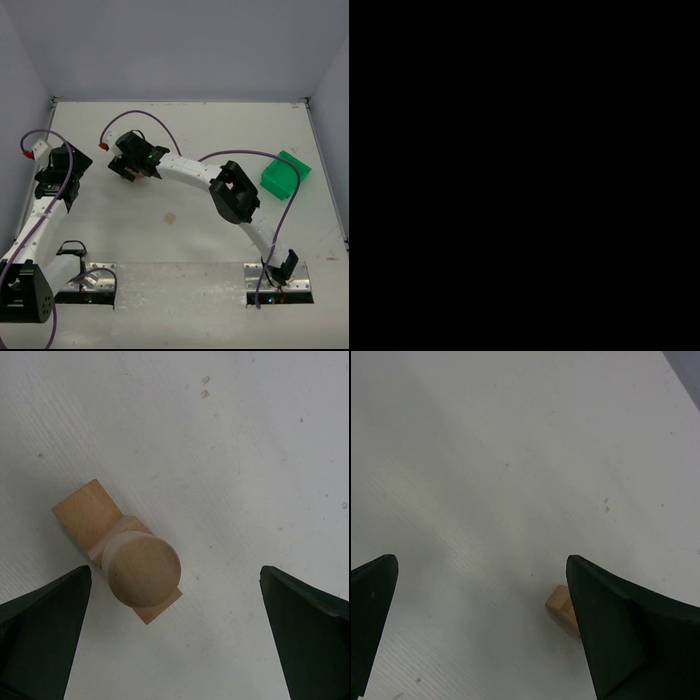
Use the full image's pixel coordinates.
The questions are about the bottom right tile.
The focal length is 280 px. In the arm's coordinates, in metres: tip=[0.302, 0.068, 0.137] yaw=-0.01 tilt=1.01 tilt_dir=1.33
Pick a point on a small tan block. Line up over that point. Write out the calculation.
Small tan block: at (557, 600)
Where the gripper would land: (437, 570)
Gap right in the image: about 0.126 m
Gap up in the image: about -0.033 m
Image right, in the arm's axes = (cos(yaw), sin(yaw)) = (cos(-0.01), sin(-0.01)) = (1.000, -0.010)
Image up, in the arm's axes = (-sin(yaw), cos(yaw)) = (0.010, 1.000)
Move = gap right * image right + gap up * image up = 0.126 * (1.000, -0.010) + (-0.033) * (0.010, 1.000) = (0.126, -0.034) m
Target = tip + move = (0.302, 0.068) + (0.126, -0.034) = (0.428, 0.034) m
Length of the move = sqrt(0.126^2 + (-0.034)^2) = 0.131 m
Lined up to begin with (within 0.02 m)? 0.131 >= 0.02, so no
